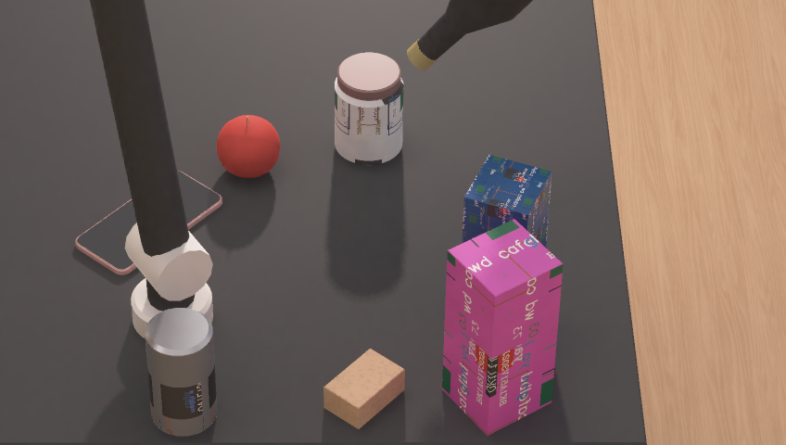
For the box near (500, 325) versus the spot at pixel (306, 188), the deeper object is the spot at pixel (306, 188).
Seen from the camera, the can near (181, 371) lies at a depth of 7.7 ft.
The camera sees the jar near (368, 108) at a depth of 8.7 ft.
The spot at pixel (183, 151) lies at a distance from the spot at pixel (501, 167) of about 1.5 ft.
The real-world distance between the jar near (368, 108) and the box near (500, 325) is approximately 1.4 ft.
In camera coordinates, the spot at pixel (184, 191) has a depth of 8.8 ft.
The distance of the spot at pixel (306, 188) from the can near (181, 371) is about 1.3 ft.
